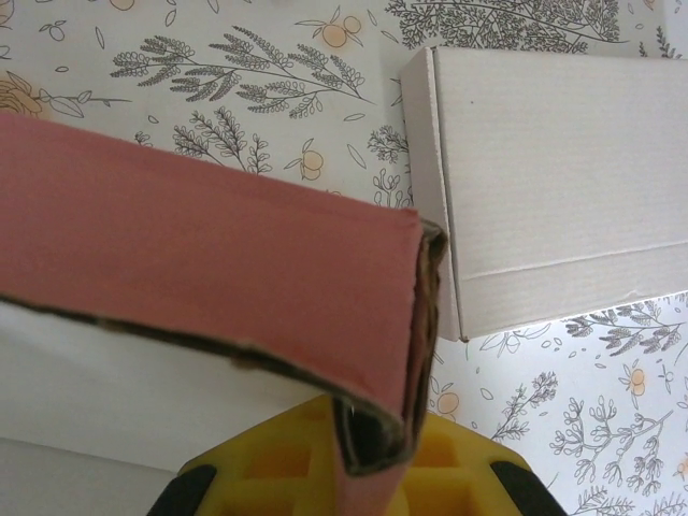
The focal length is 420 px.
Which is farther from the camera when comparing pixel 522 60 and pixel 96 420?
pixel 522 60

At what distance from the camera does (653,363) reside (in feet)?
0.883

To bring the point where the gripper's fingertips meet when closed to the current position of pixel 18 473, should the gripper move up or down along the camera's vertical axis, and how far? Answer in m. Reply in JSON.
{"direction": "down", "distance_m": 0.045}

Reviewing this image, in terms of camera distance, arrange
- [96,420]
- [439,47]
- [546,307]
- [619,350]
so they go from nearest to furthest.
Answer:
[96,420] → [439,47] → [546,307] → [619,350]

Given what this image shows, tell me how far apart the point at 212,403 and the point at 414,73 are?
0.166 meters

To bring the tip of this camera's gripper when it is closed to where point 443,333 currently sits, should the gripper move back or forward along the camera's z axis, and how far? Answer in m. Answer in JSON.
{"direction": "forward", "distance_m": 0.101}

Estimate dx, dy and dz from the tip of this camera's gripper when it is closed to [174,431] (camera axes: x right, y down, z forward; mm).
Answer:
(-70, 34, 72)

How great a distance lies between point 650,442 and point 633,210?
161 millimetres

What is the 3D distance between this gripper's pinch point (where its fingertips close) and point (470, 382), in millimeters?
149

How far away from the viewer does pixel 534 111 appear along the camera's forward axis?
0.195 metres

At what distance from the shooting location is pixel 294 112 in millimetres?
191

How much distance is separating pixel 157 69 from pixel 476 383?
0.703 feet

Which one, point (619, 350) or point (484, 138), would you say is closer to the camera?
point (484, 138)

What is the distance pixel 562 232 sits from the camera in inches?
7.99

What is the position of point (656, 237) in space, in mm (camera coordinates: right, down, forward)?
(168, -11, 225)

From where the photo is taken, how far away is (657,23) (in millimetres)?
265

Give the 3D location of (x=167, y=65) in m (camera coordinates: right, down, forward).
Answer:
(-0.075, -0.080, 0.173)

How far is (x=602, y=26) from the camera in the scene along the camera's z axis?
251 mm

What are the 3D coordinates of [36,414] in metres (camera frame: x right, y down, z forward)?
(-0.114, 0.057, 0.151)

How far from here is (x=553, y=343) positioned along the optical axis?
0.242m

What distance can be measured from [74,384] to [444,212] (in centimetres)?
15.9

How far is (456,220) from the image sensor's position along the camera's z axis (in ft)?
0.601

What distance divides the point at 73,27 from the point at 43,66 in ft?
0.063

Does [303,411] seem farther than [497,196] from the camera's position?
No

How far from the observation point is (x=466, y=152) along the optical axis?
0.184m

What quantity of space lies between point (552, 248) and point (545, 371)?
82 millimetres

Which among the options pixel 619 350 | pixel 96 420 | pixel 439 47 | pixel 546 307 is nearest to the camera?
pixel 96 420
